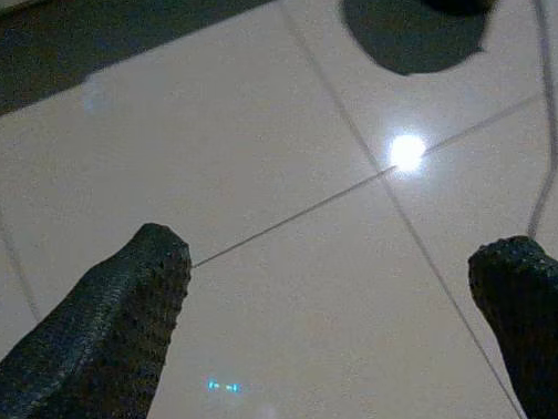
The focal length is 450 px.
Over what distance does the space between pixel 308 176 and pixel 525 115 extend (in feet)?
1.363

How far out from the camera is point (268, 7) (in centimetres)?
83.9

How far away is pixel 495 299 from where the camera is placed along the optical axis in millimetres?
89

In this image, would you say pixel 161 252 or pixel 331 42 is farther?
pixel 331 42

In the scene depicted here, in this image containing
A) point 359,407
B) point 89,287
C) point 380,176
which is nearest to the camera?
point 89,287

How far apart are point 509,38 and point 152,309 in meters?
0.939

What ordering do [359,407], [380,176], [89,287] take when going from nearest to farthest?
[89,287]
[359,407]
[380,176]

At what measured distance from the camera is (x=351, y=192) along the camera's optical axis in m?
0.730

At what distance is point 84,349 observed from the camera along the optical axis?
62mm

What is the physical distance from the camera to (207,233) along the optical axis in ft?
2.323

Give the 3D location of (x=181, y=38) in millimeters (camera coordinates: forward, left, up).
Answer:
(832, 179, 313)

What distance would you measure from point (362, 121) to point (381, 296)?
30.1 centimetres

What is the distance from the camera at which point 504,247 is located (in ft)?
0.295

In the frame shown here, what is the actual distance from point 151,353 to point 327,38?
81.8 centimetres

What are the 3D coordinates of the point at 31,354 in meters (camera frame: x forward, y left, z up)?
(0.062, 0.034, -0.020)

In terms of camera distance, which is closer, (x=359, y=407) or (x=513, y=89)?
(x=359, y=407)

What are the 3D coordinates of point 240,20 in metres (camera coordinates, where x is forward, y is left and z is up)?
(0.833, 0.070, 0.349)

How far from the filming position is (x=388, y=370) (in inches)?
25.45

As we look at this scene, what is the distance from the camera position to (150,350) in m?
0.080

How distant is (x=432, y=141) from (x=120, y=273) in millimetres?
754

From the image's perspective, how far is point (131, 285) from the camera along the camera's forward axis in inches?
2.92

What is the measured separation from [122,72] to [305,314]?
535 mm

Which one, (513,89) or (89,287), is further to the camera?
(513,89)
